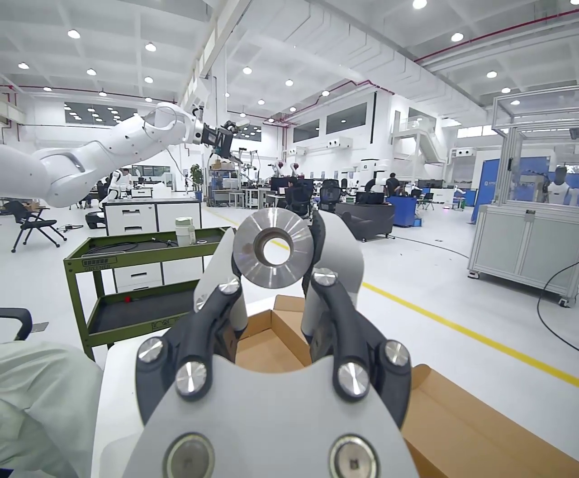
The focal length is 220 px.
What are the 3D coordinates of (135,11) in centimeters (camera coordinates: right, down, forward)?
(-284.6, -417.3, 370.6)

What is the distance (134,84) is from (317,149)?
6139mm

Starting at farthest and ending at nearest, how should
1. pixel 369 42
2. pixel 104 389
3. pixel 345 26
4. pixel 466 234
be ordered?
pixel 466 234 → pixel 369 42 → pixel 345 26 → pixel 104 389

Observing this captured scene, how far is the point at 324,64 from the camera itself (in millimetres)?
4940

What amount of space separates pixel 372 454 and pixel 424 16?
5.83 meters

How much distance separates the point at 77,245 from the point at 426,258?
17.153ft

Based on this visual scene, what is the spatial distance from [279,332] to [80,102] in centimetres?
948.9

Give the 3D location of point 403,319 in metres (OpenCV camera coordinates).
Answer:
(0.935, 0.706, 1.657)

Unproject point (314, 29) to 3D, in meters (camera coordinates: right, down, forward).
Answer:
(0.542, -3.617, 3.710)

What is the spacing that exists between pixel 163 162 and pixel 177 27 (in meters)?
3.64

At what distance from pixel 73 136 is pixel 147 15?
4734mm

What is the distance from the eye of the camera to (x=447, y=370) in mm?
1173

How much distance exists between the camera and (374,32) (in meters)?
4.09

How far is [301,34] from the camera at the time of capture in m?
3.85

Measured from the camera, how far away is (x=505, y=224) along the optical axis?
2162mm

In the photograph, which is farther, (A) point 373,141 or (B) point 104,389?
(A) point 373,141

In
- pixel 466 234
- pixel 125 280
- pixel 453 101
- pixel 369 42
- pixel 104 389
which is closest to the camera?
pixel 104 389

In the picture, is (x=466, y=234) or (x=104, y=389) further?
(x=466, y=234)

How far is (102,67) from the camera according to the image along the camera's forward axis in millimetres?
5395

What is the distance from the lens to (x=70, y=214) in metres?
4.79

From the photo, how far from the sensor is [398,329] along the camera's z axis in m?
1.54

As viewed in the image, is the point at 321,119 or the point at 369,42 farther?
the point at 321,119

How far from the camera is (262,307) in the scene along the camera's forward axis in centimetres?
78.8
